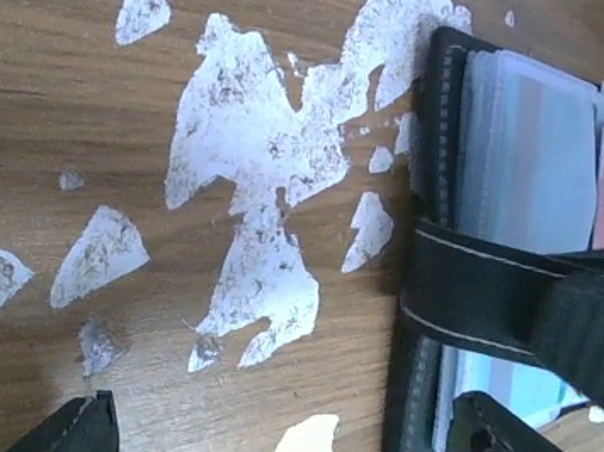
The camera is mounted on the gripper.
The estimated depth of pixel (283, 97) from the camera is 124 mm.
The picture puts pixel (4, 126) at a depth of 90 mm.
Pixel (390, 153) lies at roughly 147 mm from the camera.
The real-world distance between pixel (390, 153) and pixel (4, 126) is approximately 84 mm.
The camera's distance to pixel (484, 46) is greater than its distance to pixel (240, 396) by 33 mm.
